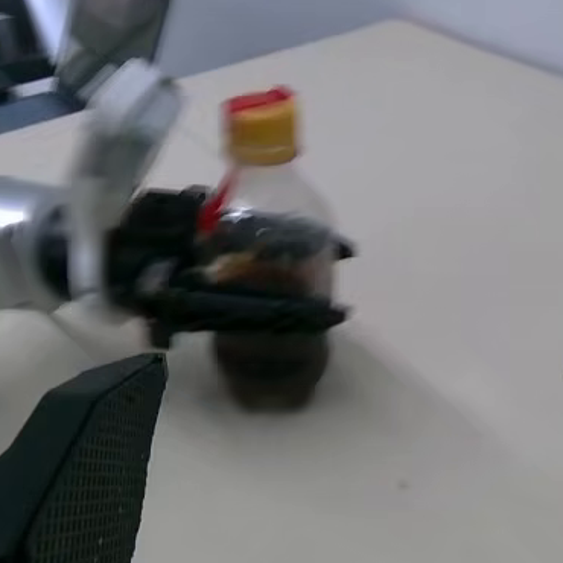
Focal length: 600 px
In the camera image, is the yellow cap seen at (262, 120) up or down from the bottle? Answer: up
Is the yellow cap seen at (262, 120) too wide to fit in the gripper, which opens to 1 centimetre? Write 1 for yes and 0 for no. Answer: 1
